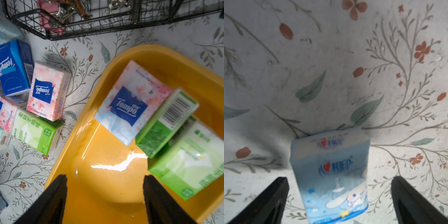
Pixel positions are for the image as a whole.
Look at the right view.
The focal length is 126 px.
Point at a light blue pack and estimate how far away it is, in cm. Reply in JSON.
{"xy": [329, 174], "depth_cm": 7.7}
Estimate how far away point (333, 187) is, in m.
0.081
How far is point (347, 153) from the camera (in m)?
0.075
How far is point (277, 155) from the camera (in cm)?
9.9
